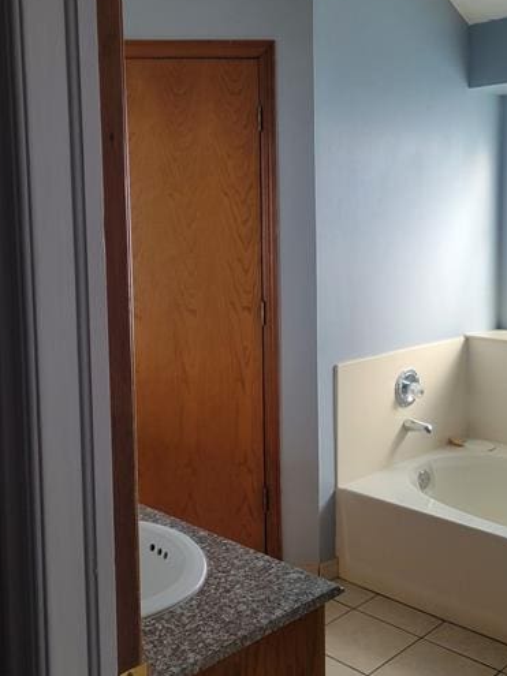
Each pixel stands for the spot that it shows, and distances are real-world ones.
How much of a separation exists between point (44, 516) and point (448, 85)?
129 inches

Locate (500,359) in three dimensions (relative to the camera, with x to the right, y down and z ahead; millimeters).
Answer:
(1171, 104, 3785)

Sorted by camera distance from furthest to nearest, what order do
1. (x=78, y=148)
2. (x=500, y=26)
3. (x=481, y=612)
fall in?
(x=500, y=26) > (x=481, y=612) > (x=78, y=148)

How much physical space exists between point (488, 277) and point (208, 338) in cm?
166

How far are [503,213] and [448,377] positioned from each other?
3.00 ft

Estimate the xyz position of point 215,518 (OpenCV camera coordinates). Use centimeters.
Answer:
(-14, 69, 318)

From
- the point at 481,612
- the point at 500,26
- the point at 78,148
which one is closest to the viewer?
the point at 78,148

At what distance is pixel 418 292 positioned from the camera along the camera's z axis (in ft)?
11.7

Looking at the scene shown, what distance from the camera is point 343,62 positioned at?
304 cm

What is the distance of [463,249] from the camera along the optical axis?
150 inches

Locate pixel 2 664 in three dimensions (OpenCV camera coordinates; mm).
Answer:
(-254, 331, 865)

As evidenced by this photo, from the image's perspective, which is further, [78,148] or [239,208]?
[239,208]

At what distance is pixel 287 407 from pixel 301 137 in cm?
102

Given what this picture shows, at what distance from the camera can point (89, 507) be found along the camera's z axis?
836mm

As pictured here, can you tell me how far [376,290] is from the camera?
332 centimetres

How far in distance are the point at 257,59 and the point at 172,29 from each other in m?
0.32

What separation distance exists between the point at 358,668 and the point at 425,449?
122 cm

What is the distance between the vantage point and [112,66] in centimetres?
81

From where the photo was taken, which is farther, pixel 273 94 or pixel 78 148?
pixel 273 94

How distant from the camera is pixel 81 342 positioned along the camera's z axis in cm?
81

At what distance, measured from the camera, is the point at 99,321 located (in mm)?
821

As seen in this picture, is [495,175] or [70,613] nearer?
[70,613]

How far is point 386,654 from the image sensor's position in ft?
9.15
